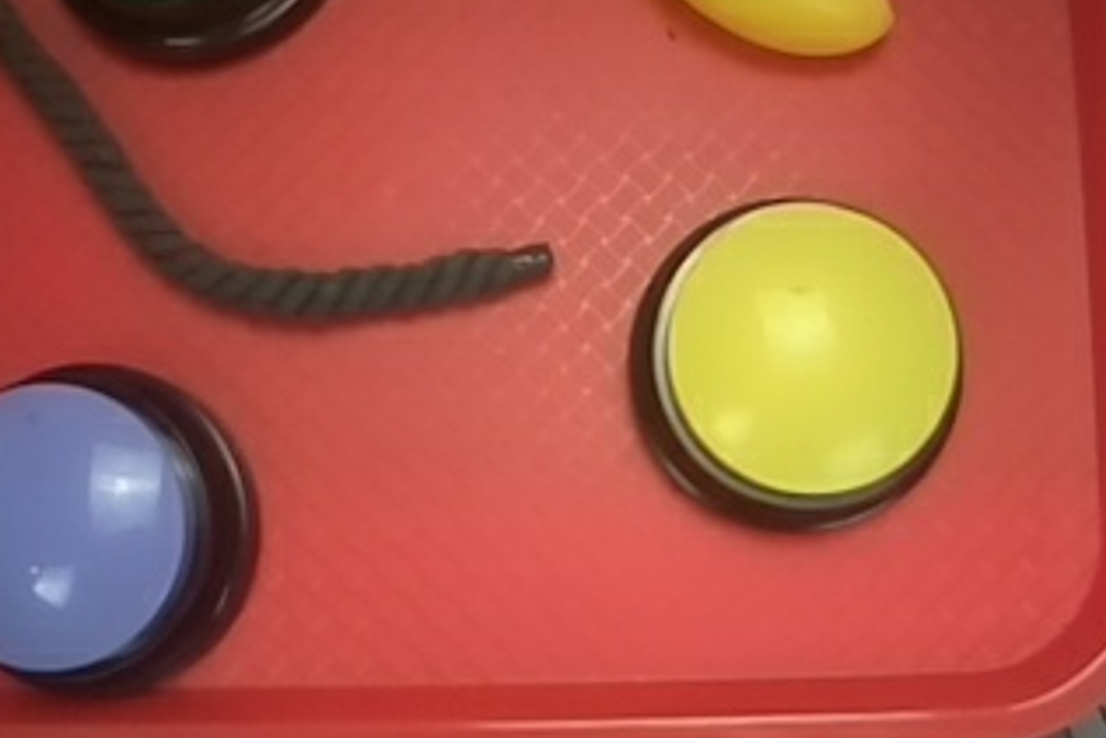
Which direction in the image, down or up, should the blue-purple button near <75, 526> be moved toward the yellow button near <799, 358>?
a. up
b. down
a. up
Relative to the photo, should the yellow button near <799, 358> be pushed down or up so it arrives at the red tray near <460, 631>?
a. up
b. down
b. down
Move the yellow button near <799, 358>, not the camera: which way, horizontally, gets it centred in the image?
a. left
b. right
a. left
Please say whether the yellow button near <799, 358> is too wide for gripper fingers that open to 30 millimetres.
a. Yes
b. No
a. Yes
